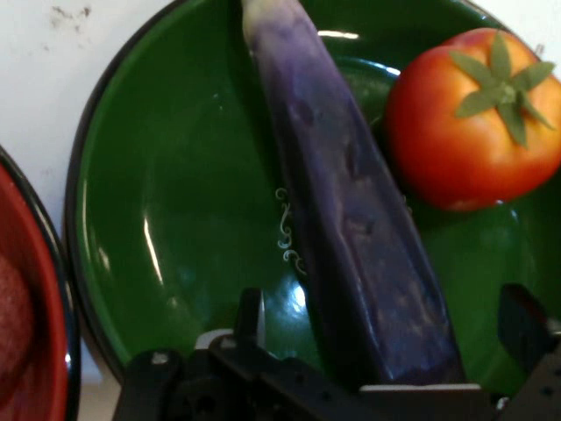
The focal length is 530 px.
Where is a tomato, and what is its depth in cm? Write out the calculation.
Location: (473, 123)
Edges: (438, 45), (516, 197)
Apparent size = sqrt((516 - 438)^2 + (197 - 45)^2) = 171 px
Real size: about 6.8 cm
Depth = focal length * real size / apparent size = 530 * 6.8 / 171 = 21.1 cm
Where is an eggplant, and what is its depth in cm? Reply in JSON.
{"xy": [351, 202], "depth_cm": 20.4}
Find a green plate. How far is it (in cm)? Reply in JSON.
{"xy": [176, 220], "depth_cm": 22.5}
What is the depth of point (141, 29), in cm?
21.6
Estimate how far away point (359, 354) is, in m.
0.20
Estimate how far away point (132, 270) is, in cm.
20.4
